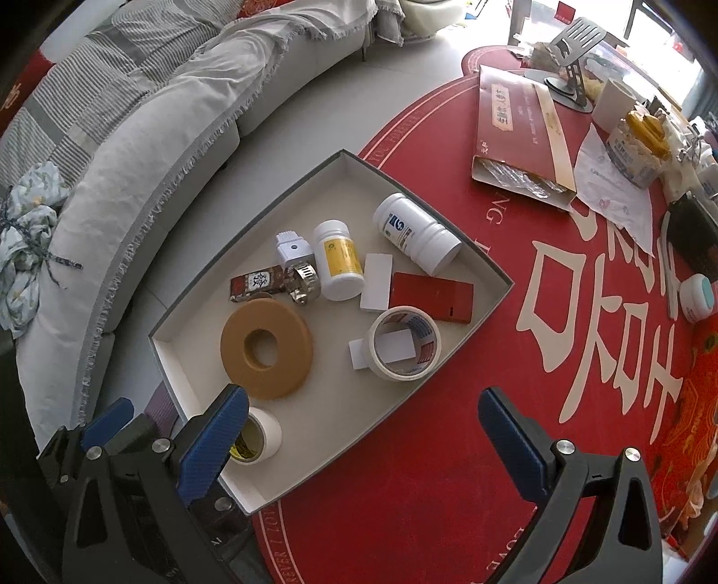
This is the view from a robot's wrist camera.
Of the dark printed packet located at 256,281 and the white masking tape roll located at 404,344, is the latter farther from the camera?
=> nope
From this vantage point, how far off is the large tan tape roll located at 267,349? Reply in plain English.
=> The large tan tape roll located at 267,349 is at a depth of 22.7 centimetres.
Looking at this photo, what's the depth of the long red gift box located at 516,121? Reply in plain English.
=> From the lens, the long red gift box located at 516,121 is about 24.9 centimetres away.
Which is further off, the shallow grey box located at 485,265 or the white adapter located at 292,247? Reply in plain English.
=> When the shallow grey box located at 485,265 and the white adapter located at 292,247 are compared by camera distance, the farther is the white adapter.
